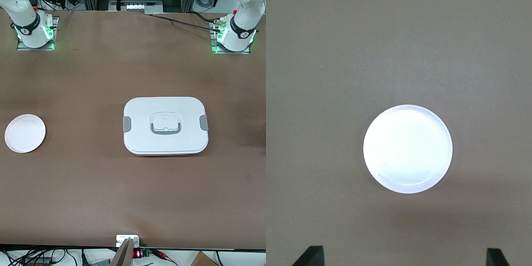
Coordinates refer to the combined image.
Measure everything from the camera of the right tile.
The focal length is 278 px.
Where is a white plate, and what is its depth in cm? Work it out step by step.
Pixel: (407, 150)
Endpoints: (363, 148), (452, 148)
Span in pixels = 452 − 363 = 89 px
Actual span ≈ 18.5 cm
Distance = focal length × actual span ÷ span in pixels = 278 × 18.5 ÷ 89 = 57.8 cm
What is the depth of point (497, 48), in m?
0.561
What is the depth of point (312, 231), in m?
0.619
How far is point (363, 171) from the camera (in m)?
0.599
